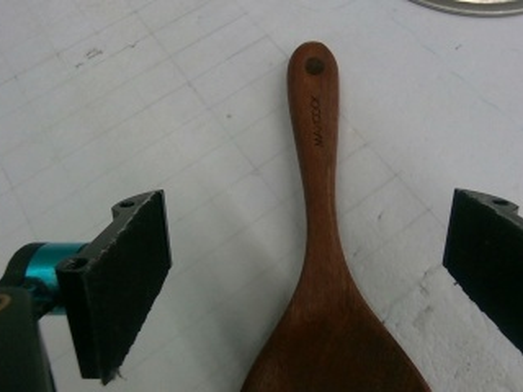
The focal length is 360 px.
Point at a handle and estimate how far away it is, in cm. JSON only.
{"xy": [311, 75], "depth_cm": 15.8}
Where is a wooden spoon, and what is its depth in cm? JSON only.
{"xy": [330, 350], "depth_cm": 12.8}
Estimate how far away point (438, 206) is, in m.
0.149
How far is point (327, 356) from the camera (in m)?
0.128
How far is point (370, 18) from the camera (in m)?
0.184
